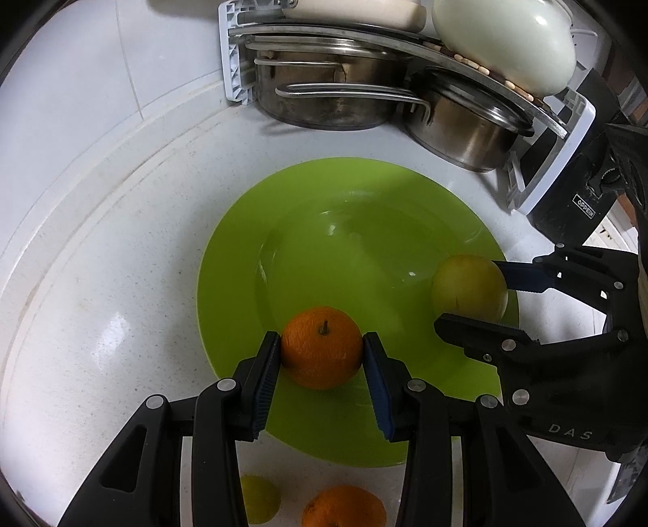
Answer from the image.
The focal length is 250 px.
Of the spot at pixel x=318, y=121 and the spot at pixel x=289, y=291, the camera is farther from the spot at pixel x=318, y=121.
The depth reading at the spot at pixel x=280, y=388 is 11cm.
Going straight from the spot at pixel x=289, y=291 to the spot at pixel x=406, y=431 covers 11cm.
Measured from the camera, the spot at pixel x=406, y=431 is 6cm away.
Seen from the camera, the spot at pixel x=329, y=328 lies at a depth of 11cm.
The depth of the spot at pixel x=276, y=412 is 11cm.
